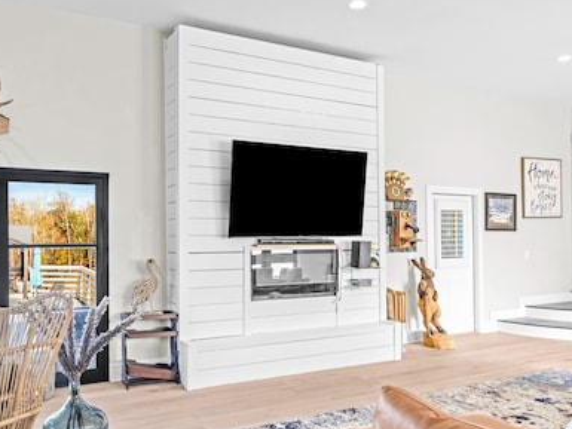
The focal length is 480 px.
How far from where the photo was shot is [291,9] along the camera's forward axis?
174 inches

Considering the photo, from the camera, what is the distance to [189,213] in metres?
4.39

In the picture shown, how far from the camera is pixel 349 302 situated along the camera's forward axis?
17.6 feet

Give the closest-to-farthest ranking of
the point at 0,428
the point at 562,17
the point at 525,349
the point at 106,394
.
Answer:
the point at 0,428 → the point at 106,394 → the point at 562,17 → the point at 525,349

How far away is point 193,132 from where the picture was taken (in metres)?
4.44

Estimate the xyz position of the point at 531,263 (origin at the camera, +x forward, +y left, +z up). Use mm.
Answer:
(7648, -3516, -744)

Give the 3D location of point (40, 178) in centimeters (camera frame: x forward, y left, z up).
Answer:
(402, 216, 32)

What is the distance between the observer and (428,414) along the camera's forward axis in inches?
52.1

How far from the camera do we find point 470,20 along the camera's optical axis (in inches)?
192

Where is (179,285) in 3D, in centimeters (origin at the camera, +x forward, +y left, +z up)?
(430, 98, -66)

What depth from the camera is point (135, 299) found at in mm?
4290

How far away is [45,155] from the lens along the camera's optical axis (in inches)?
158

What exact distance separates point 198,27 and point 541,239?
19.6 feet

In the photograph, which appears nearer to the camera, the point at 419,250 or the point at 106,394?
the point at 106,394

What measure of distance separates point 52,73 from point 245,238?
2.30 m

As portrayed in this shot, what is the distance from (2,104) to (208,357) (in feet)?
9.01

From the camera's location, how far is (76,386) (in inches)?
94.3

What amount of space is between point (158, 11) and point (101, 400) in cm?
337

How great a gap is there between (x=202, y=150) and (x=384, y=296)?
2.68m

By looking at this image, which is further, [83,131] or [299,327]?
[299,327]

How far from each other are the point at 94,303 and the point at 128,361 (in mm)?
621

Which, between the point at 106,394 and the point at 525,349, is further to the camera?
the point at 525,349

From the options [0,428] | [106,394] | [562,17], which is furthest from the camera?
[562,17]
